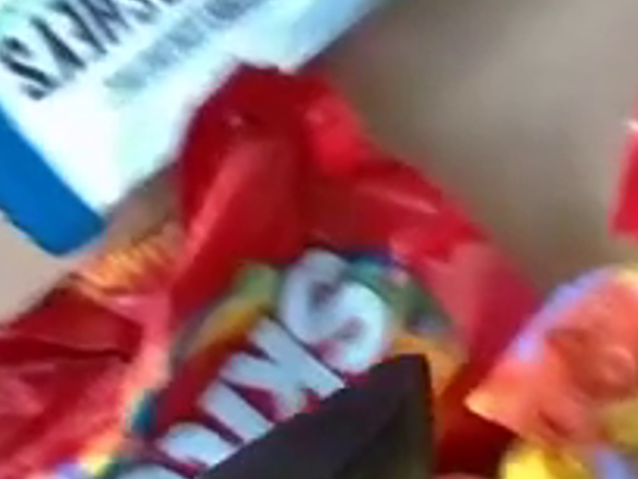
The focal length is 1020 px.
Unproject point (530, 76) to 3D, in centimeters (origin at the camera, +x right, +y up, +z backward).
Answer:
(2.8, 2.1, -13.1)

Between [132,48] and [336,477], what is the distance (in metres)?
0.07

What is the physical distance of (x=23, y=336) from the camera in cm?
13.3

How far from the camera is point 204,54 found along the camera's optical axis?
0.13 meters

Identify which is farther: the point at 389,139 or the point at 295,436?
the point at 389,139

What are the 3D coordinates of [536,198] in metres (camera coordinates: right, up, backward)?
(0.029, 0.006, -0.135)

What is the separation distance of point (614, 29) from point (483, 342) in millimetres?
45

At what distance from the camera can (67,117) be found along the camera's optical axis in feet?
0.43

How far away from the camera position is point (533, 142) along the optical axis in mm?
133

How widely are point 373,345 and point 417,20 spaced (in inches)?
1.65

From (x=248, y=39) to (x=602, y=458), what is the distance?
6.5 cm

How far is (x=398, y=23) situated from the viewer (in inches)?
5.20

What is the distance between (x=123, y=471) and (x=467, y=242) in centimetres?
4.9

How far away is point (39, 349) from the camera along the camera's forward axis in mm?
133

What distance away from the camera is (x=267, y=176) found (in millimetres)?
128

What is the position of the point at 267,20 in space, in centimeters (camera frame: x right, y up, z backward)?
(-0.6, 2.6, -12.5)

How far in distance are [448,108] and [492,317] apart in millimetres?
28

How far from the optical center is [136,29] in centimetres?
12.7

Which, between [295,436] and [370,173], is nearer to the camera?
[295,436]

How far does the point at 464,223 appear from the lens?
12.9 cm
